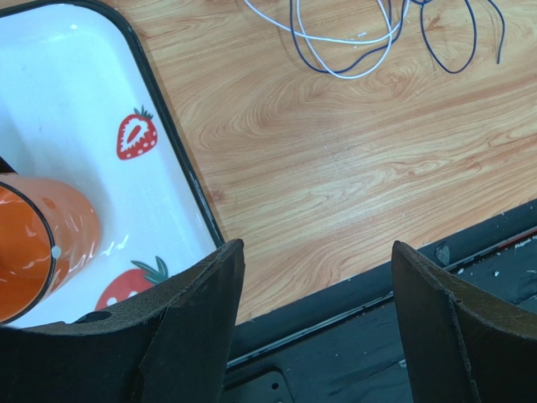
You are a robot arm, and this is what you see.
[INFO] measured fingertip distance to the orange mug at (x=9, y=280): 254 mm
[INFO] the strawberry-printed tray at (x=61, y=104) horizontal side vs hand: left
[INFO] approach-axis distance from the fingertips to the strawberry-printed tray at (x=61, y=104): 154 mm
